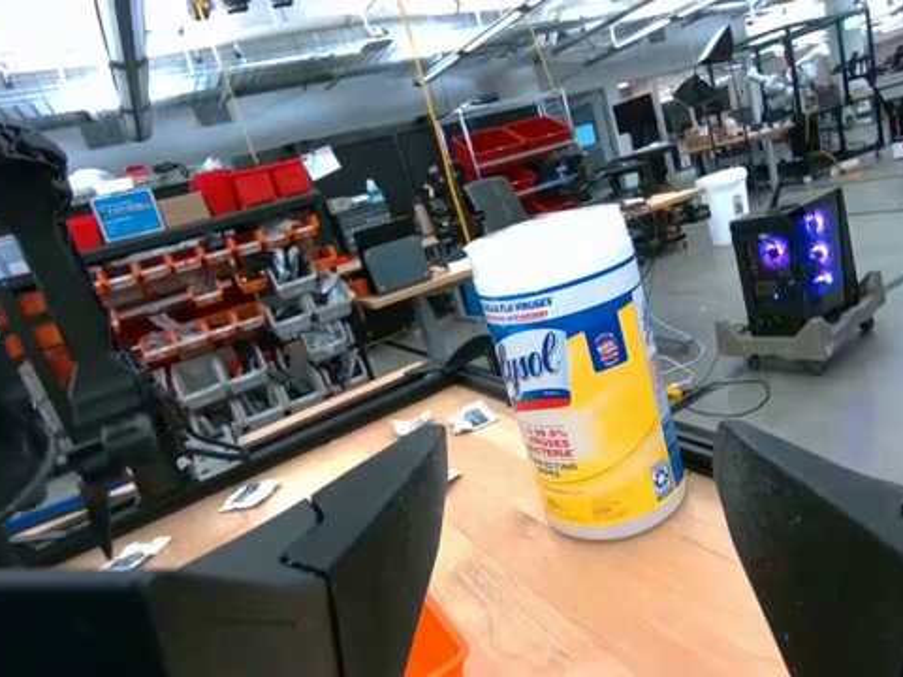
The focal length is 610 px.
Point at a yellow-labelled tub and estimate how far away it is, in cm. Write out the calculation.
Pixel: (582, 367)
Edge pixels: (539, 216), (635, 535)
Span in pixels = sqrt((635 - 539)^2 + (535 - 216)^2) = 333 px
Real span ≈ 21.7 cm
Distance = focal length * real span / span in pixels = 610 * 21.7 / 333 = 39.8 cm
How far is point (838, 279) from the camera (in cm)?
248.7
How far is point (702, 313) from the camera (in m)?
3.31
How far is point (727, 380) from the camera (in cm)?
252.4
